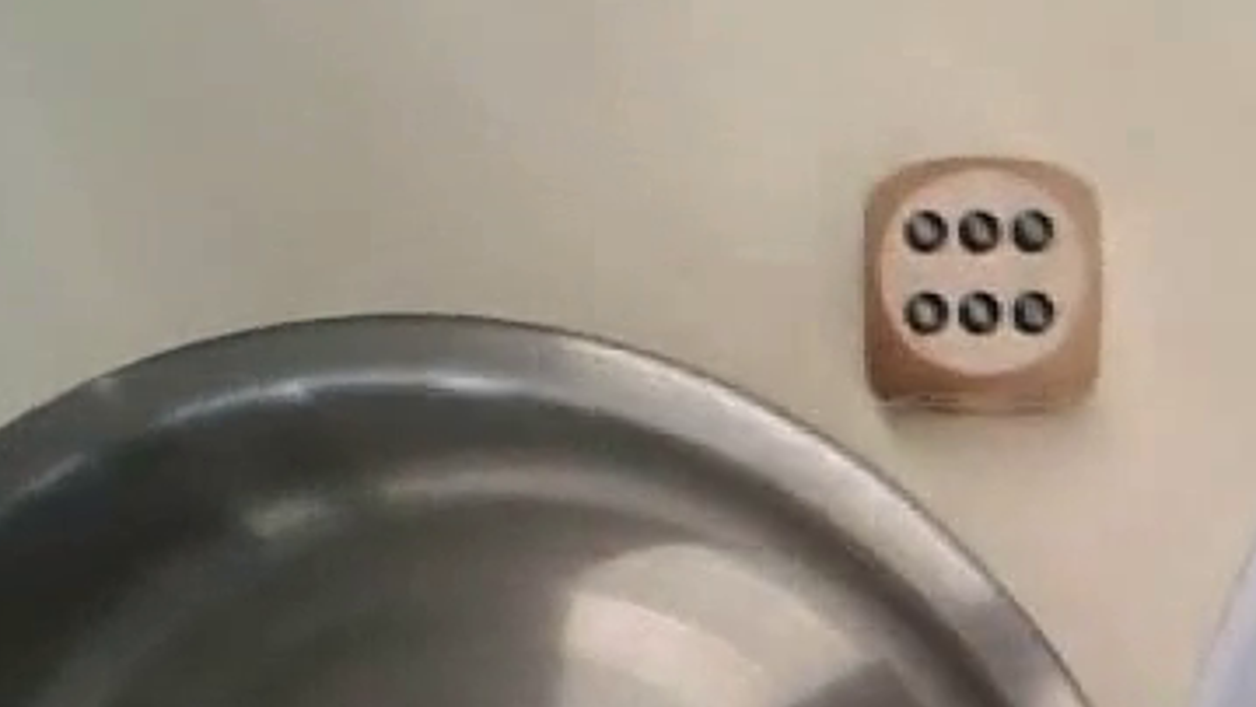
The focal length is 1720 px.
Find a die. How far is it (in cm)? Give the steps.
Location: (981, 243)
Opposite edges: (983, 159), (983, 411)
Size in the image = 411 − 159 = 252 px
Physical size ≈ 3.1 cm
Distance = focal length × physical size ÷ size in the image = 1720 × 3.1 ÷ 252 = 21.2 cm
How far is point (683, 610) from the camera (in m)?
0.235
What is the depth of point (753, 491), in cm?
20.2
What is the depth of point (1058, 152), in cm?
23.9
